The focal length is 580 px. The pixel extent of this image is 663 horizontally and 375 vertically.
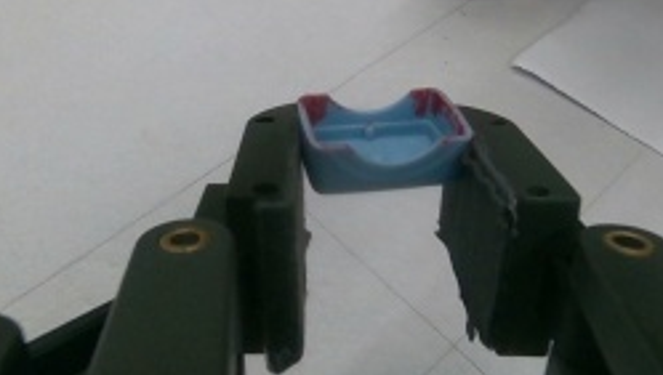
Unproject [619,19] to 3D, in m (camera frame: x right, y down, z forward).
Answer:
(0.116, -0.067, 0.234)

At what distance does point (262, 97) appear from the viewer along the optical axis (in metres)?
0.208

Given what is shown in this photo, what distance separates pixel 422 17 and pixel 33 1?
15.8 centimetres

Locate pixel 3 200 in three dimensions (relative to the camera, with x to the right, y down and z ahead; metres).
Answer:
(-0.102, 0.004, 0.180)

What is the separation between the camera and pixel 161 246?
77 millimetres

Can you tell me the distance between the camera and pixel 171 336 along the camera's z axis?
0.061 metres

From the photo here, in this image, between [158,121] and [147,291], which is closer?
[147,291]

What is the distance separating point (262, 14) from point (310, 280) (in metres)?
0.121

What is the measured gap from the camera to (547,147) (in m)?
0.195

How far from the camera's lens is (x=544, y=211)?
7.9 centimetres

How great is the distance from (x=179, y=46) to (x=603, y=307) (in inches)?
7.55

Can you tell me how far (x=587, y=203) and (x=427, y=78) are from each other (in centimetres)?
7.2

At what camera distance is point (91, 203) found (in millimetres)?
180

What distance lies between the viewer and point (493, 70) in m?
0.217

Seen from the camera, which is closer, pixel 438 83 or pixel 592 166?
pixel 592 166

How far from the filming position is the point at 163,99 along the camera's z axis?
0.677 feet

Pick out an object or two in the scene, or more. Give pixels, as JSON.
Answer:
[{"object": "small blue hollow shell", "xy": [384, 158]}]

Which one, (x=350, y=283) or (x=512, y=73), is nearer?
(x=350, y=283)
